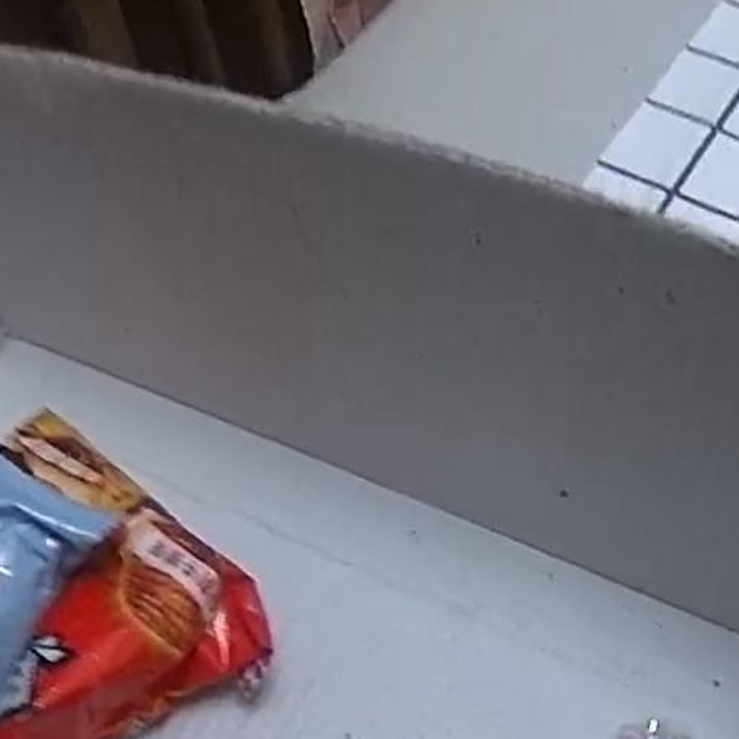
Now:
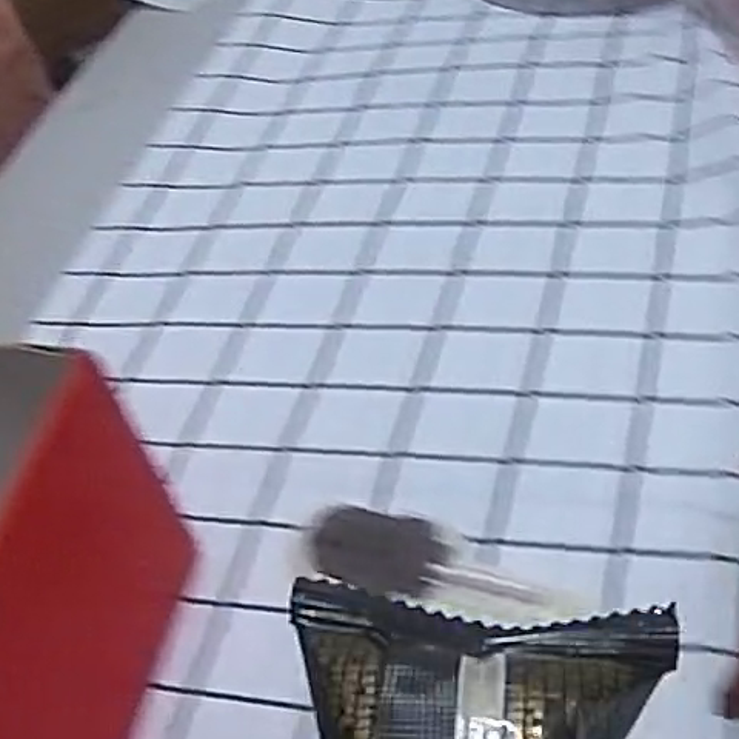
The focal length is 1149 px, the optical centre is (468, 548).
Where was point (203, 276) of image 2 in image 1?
out of view
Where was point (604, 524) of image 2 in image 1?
out of view
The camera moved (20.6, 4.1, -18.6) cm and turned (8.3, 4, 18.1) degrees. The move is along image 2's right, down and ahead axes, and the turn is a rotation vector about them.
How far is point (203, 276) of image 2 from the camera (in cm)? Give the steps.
Same point in image 1: out of view, so can't triangulate
Estimated depth: about 55.3 cm
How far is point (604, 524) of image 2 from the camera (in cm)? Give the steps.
Same point in image 1: out of view, so can't triangulate
Estimated depth: about 41.8 cm
